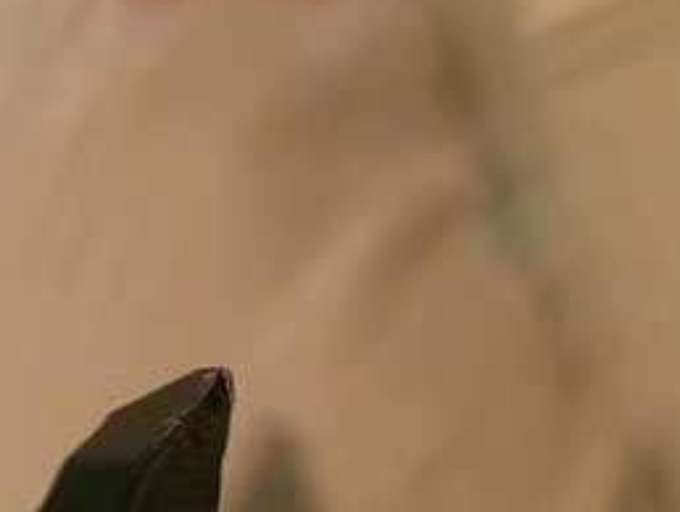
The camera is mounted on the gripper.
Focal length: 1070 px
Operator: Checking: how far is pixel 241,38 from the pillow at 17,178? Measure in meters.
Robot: 0.050 meters
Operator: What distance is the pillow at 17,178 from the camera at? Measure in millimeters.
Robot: 164 millimeters
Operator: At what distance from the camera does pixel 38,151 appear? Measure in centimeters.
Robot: 16.7 centimeters
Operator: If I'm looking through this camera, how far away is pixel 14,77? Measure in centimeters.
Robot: 17.8 centimeters
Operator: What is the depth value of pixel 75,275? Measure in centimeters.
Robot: 15.1 centimeters
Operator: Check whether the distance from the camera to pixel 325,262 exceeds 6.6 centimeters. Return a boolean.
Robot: true
